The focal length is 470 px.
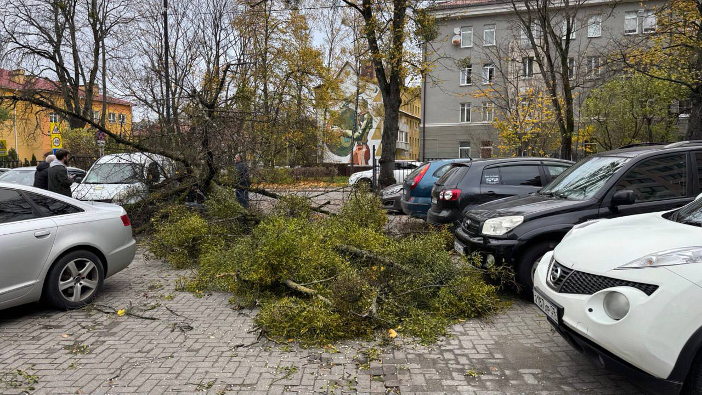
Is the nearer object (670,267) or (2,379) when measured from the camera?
(670,267)

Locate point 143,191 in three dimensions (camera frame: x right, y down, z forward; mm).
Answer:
(-4231, -129, 9602)

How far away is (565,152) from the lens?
18297 mm

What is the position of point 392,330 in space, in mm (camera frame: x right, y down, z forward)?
(408, 1310, 4629)

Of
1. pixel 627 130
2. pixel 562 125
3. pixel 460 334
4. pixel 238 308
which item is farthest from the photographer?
pixel 627 130

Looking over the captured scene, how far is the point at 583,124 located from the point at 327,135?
17.3 meters

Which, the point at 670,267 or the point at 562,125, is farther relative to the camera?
the point at 562,125

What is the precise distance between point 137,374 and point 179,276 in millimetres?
2961

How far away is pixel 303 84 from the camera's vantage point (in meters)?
21.3

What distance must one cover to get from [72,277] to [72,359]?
1.56m

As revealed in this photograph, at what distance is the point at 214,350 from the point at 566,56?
16.2 m

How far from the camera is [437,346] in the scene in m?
4.35

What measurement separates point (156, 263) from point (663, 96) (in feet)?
79.1

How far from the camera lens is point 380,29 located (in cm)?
1752

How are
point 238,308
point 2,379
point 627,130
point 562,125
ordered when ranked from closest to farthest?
point 2,379 < point 238,308 < point 562,125 < point 627,130

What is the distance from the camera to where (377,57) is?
17078 millimetres

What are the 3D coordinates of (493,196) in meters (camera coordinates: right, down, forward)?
(2.35, -0.02, 7.74)

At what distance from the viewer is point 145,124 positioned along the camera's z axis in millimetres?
10383

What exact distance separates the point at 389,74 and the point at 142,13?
13213 millimetres

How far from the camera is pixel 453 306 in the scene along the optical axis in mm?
5125

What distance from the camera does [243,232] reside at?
798 cm

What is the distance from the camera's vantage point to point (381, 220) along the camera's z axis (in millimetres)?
7754

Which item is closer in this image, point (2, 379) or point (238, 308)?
point (2, 379)
